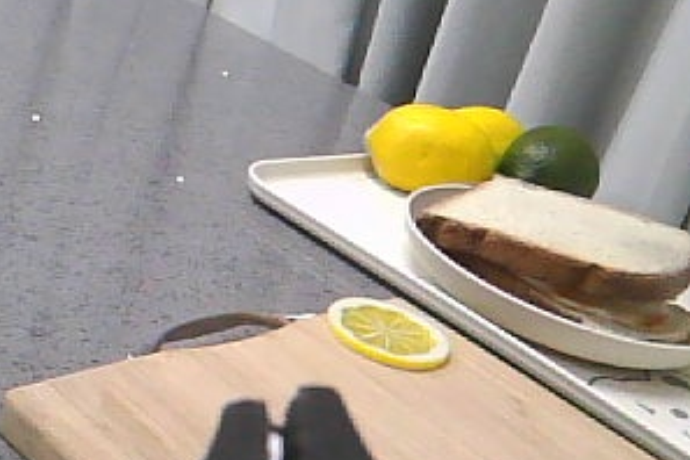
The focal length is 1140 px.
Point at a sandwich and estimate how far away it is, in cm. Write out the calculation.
Pixel: (607, 266)
Edges: (428, 211), (681, 291)
Size in the image = √((681 - 428)² + (291 - 211)²) = 265 px
Physical size ≈ 13.8 cm
Depth = focal length · physical size / size in the image = 1140 · 13.8 / 265 = 59.4 cm
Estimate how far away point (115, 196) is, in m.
0.645
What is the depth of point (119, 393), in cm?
42.0
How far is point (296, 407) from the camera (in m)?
0.106
